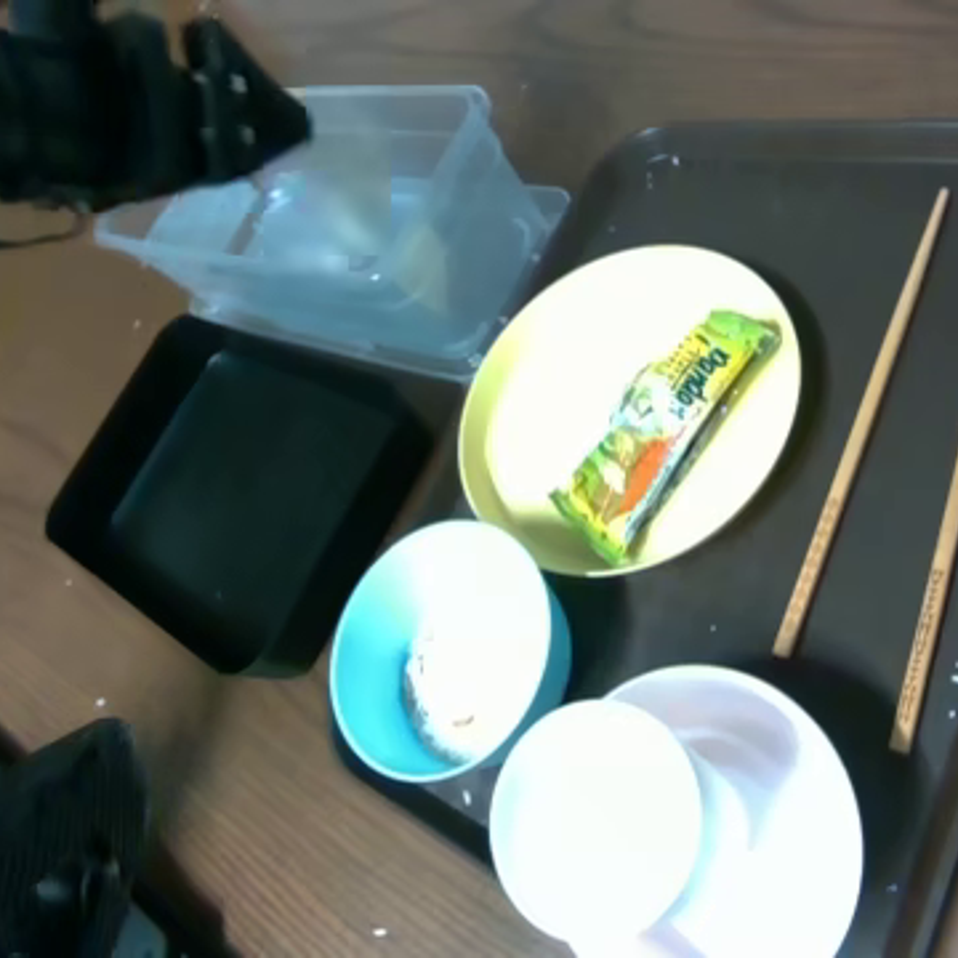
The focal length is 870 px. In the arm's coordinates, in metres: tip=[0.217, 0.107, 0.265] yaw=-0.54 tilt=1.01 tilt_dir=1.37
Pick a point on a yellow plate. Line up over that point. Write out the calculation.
Yellow plate: at (624, 307)
Going straight down, the gripper lands at: (914, 895)
Gap right in the picture ≈ -0.098 m
Gap up in the picture ≈ 0.291 m
Picture right, in the arm's axes = (cos(yaw), sin(yaw)) = (cos(-0.54), sin(-0.54)) = (0.858, -0.514)
Picture up, in the arm's axes = (-sin(yaw), cos(yaw)) = (0.514, 0.858)
Move = gap right × picture right + gap up × picture up = -0.098 × (0.858, -0.514) + 0.291 × (0.514, 0.858) = (0.065, 0.300) m
Target = tip + move = (0.217, 0.107) + (0.065, 0.300) = (0.282, 0.407) m
Distance to move = √(0.065² + 0.300²) = 0.307 m
Lined up already (within 0.02 m)? 0.307 ≥ 0.02, so no
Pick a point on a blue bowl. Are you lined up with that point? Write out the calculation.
Blue bowl: at (459, 576)
Going straight down, the gripper lands at: (914, 895)
Gap right in the picture ≈ -0.185 m
Gap up in the picture ≈ 0.146 m
Picture right, in the arm's axes = (cos(yaw), sin(yaw)) = (cos(-0.54), sin(-0.54)) = (0.858, -0.514)
Picture up, in the arm's axes = (-sin(yaw), cos(yaw)) = (0.514, 0.858)
Move = gap right × picture right + gap up × picture up = -0.185 × (0.858, -0.514) + 0.146 × (0.514, 0.858) = (-0.084, 0.220) m
Target = tip + move = (0.217, 0.107) + (-0.084, 0.220) = (0.133, 0.327) m
Distance to move = √((-0.084)² + 0.220²) = 0.235 m
Lined up (within 0.02 m)? 0.235 ≥ 0.02, so no
